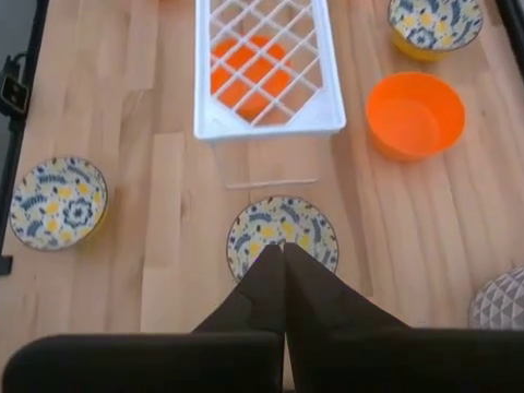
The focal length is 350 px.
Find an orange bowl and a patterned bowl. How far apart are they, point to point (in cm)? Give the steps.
Orange bowl: pixel (415, 108), depth ≈ 47.5 cm
Patterned bowl: pixel (60, 192), depth ≈ 46.2 cm
Gap across the image ≈ 48.5 cm
Depth gap = 47.5 − 46.2 = 1.3 cm
Total distance = √(gap across the image² + depth gap²) = √(48.5² + 1.3²) = 48.5 cm
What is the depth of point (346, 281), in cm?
42.0
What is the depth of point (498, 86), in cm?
48.8
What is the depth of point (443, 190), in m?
0.45
